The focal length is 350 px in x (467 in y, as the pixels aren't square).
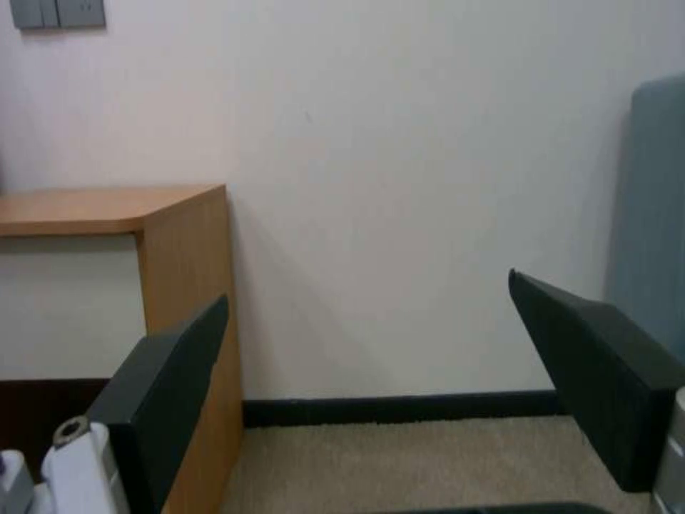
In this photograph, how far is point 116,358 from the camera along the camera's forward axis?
456mm

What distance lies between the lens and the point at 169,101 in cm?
70.7

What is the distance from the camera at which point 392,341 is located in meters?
0.796

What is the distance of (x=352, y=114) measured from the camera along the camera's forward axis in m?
0.709

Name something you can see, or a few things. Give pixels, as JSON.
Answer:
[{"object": "table", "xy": [106, 207]}]

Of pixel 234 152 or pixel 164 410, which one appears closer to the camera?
pixel 164 410

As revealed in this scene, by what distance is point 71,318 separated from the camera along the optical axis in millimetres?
445

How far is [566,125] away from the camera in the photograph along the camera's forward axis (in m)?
0.706

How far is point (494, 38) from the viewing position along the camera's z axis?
68.0cm

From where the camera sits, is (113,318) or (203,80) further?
(203,80)

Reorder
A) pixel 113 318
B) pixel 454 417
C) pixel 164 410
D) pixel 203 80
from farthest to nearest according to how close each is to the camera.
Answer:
1. pixel 454 417
2. pixel 203 80
3. pixel 113 318
4. pixel 164 410

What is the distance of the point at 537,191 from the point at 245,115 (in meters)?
0.627

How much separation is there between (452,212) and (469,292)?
0.143m

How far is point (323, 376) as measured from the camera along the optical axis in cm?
81.3

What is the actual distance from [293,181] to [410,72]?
29.1cm

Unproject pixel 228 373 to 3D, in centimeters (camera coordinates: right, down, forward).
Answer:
(-23.5, 18.0, 71.5)

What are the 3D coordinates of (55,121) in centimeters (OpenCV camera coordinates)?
(-59.9, -21.4, 71.5)

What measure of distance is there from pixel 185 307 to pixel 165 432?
0.483m
